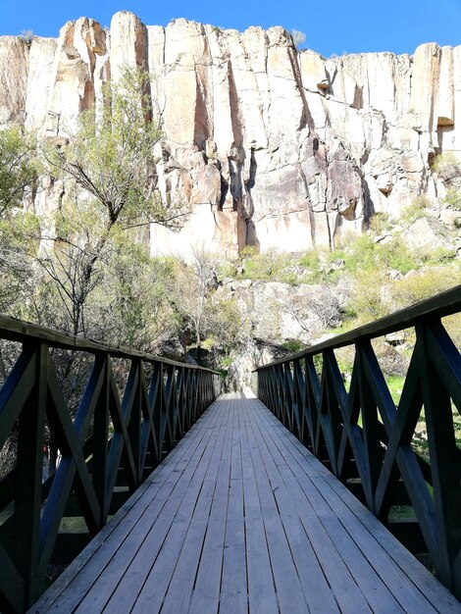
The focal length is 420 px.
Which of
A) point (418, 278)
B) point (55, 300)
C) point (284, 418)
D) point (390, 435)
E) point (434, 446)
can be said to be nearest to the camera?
point (434, 446)

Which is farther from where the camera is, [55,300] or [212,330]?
[212,330]

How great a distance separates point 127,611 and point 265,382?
8736 millimetres

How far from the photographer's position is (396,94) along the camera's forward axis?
45.7 meters

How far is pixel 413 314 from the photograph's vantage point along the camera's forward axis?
1.54 meters

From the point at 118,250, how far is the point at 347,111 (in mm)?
42163

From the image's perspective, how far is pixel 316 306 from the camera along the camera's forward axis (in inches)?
1113

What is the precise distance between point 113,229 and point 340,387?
6070 millimetres

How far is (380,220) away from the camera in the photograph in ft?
130

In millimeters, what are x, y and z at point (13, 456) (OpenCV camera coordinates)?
(-2856, 1966, 5484)

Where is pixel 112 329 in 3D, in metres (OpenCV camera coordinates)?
(-2.52, 0.47, 8.88)

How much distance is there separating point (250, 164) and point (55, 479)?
41.2 metres

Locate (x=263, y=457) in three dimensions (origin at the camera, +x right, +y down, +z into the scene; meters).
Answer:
(0.31, 1.43, 3.96)

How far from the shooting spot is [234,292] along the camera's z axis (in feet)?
101

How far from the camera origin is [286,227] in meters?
38.8

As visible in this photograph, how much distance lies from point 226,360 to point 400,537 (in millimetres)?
24496

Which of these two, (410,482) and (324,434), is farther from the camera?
(324,434)

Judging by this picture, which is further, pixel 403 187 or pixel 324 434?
pixel 403 187

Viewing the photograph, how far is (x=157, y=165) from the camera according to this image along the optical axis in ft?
121

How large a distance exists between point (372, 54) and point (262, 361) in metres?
41.4

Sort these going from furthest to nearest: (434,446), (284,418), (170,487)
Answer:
(284,418) → (170,487) → (434,446)

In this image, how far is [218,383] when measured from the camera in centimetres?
1786

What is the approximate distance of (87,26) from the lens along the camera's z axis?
41250 mm
